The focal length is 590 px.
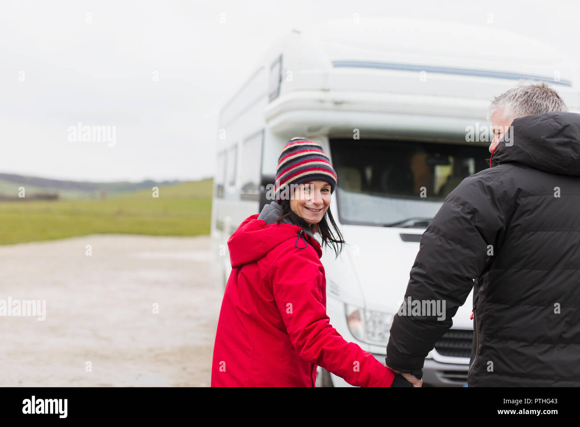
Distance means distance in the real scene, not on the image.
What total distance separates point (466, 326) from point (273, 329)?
2077 mm

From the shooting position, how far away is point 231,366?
2203mm

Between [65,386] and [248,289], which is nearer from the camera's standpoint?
[248,289]

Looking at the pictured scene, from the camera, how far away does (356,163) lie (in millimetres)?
4621

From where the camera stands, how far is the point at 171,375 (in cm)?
613

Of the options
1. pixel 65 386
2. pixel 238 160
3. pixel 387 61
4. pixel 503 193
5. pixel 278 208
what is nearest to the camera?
pixel 503 193

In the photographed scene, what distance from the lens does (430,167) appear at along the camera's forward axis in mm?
4766

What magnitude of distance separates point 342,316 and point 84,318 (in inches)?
250

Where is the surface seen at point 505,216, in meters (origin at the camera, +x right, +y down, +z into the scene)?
(0.71, 0.01, 1.97)

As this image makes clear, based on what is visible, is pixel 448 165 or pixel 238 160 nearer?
pixel 448 165

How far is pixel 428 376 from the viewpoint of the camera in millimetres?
3805

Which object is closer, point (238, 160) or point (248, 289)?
point (248, 289)

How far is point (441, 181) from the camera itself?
4.77m

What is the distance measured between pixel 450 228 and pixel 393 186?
2.71m

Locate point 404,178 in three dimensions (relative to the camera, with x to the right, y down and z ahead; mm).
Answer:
(906, -274, 4703)

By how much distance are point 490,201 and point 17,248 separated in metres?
23.2

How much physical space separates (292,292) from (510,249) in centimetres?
75

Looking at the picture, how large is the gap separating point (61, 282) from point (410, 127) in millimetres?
10609

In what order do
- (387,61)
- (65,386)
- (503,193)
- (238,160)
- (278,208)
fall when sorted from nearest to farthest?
(503,193), (278,208), (387,61), (65,386), (238,160)

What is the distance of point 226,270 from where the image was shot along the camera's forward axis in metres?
7.17

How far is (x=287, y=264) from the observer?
2.10 m

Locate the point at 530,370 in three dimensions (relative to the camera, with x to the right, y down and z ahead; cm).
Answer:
(79, 52, 196)

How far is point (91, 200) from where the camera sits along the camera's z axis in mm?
67000
